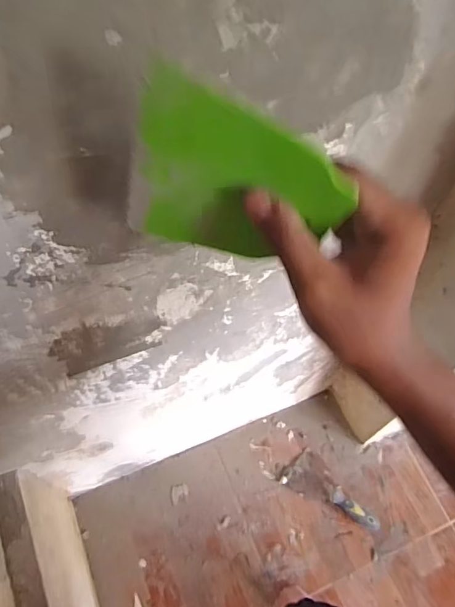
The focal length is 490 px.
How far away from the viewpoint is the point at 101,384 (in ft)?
1.962

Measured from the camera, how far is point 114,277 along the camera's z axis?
0.420 m

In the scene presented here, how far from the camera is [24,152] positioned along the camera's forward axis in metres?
0.279

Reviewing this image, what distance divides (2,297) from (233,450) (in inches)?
31.64

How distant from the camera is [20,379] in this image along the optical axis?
51.0cm

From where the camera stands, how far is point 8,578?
657mm

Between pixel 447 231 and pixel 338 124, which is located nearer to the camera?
pixel 338 124

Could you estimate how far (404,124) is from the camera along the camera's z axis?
0.397 m

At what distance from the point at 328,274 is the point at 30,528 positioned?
666mm

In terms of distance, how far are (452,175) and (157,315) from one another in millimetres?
347

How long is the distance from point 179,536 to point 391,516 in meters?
0.461

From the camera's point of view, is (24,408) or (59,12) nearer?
(59,12)

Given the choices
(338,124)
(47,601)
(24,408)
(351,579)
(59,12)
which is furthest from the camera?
(351,579)

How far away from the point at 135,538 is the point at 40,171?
91.5 centimetres

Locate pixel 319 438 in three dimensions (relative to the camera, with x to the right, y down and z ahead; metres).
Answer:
(0.210, 0.310, 1.113)

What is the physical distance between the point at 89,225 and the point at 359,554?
94.9 centimetres

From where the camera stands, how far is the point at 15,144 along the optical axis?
273 mm

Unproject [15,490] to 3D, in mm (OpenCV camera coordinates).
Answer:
(-315, 278, 722)

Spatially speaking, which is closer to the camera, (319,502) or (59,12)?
(59,12)

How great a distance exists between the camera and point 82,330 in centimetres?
47.4

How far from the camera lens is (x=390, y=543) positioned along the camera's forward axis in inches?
40.66

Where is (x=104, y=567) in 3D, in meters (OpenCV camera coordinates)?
(-0.249, 0.534, 0.984)

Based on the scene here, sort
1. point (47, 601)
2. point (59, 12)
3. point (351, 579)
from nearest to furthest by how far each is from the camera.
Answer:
point (59, 12) < point (47, 601) < point (351, 579)
